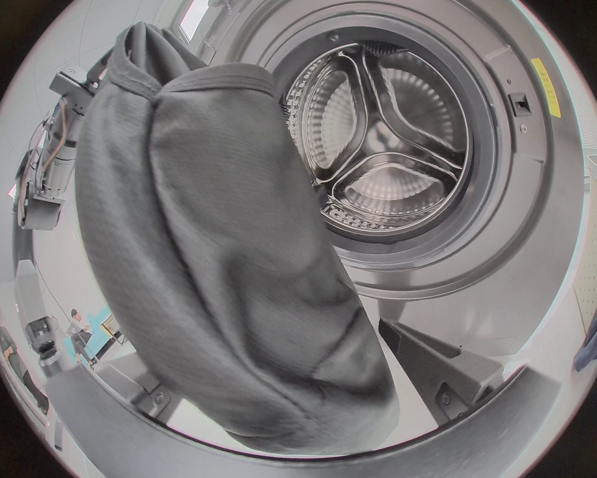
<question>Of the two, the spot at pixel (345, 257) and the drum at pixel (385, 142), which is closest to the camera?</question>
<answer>Should be the spot at pixel (345, 257).</answer>
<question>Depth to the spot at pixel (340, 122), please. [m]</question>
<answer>About 0.389 meters from the camera.</answer>
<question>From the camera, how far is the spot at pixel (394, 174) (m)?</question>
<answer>0.388 meters from the camera.</answer>
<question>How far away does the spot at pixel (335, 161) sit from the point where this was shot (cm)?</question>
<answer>Close to 45.8 centimeters.</answer>
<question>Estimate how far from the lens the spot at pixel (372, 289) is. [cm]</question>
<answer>Looks like 25.8 centimeters.</answer>
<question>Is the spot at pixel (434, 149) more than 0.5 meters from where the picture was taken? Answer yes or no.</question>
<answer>No.</answer>
